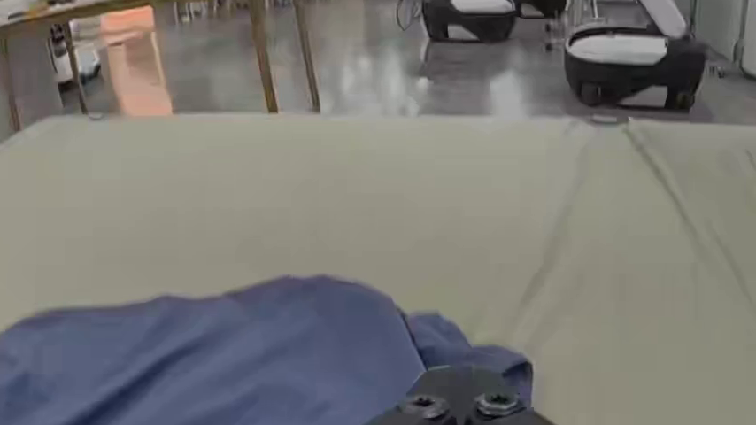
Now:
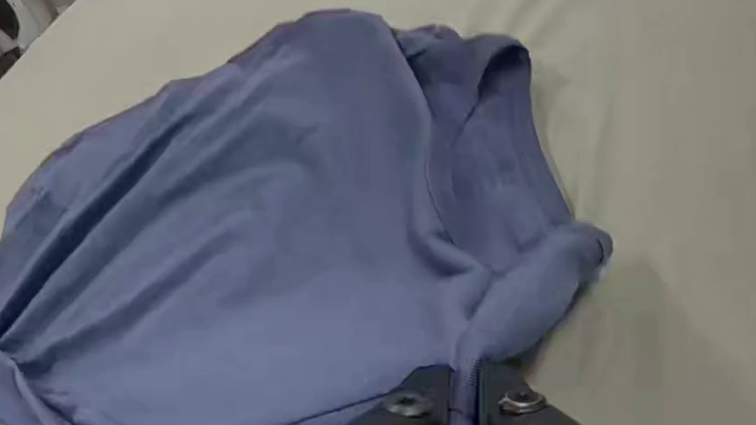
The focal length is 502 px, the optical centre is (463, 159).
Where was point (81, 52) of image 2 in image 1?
[50, 195]
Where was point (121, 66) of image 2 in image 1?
[99, 241]
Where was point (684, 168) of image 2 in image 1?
out of view
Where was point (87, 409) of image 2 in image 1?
out of view
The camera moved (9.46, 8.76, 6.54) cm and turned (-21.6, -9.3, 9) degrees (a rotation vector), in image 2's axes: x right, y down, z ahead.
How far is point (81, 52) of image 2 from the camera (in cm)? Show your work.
In image 1: (50, 195)
Lens distortion: too large to triangulate
Depth by eye ~ 79.2 cm
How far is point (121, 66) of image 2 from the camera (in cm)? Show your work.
In image 1: (99, 241)
Lens distortion: too large to triangulate
Depth by eye ~ 64.5 cm
